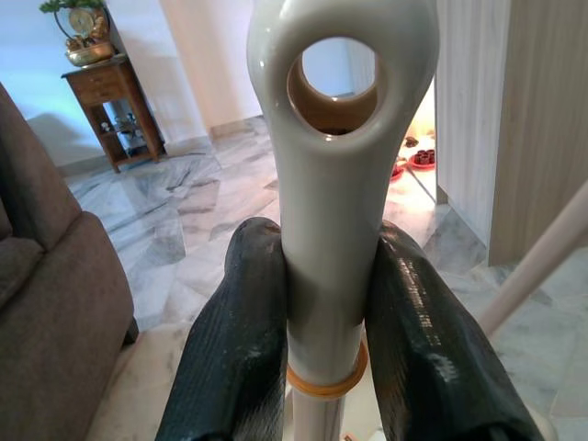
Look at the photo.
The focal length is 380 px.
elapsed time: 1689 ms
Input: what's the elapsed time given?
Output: 1689 ms
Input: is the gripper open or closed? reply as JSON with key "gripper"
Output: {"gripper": "closed around the pole"}
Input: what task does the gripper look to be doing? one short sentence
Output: It seems to be gripping a pale pole, maybe a broom or mop handle, to move or use it.
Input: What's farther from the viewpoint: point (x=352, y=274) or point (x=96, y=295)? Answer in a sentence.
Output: Seen from the camera, of point (x=352, y=274) and point (x=96, y=295) the further one is point (x=96, y=295).
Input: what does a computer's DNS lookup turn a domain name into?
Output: An IP address
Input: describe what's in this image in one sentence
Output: Two dark gripper fingers hold an upright pale pole with a hole through its top, in a room with a marble-look floor, a brown upholstered seat and a small wooden table with a plant on it.
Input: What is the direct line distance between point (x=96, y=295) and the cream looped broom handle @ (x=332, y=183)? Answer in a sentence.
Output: Point (x=96, y=295) and the cream looped broom handle @ (x=332, y=183) are 39.3in apart.
